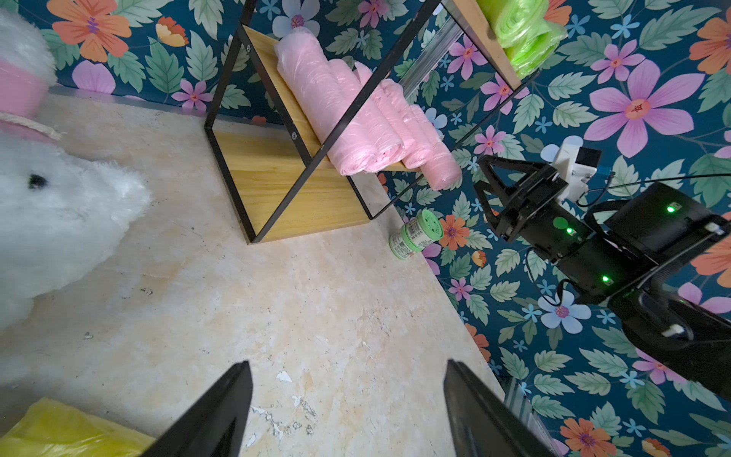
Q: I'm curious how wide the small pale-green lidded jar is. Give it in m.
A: 0.063 m
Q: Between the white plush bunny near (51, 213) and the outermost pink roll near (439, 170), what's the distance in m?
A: 0.436 m
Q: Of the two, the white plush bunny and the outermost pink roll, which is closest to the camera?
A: the white plush bunny
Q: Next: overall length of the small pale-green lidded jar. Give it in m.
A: 0.122 m
